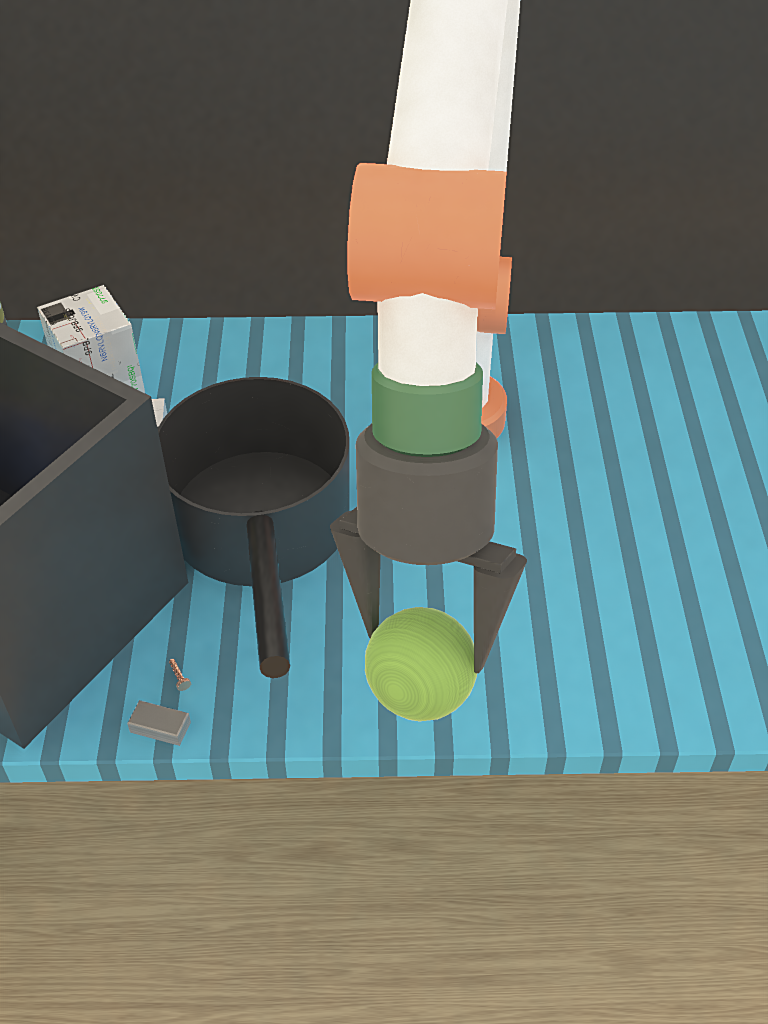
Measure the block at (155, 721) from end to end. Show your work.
True size ≈ 4.5 cm
Edge pixels: (131, 715), (186, 730)
Size in the image = √((186 − 131)² + (730 − 715)²) = 57 px
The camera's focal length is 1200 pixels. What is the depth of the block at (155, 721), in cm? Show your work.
Distance = focal length × true size / size in the image = 1200 × 4.5 / 57 = 94.7 cm
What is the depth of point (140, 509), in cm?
93.6
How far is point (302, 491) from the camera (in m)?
1.115
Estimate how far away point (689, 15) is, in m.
1.267
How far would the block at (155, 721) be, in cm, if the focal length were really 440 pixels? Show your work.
Distance = focal length × true size / size in the image = 440 × 4.5 / 57 = 34.7 cm
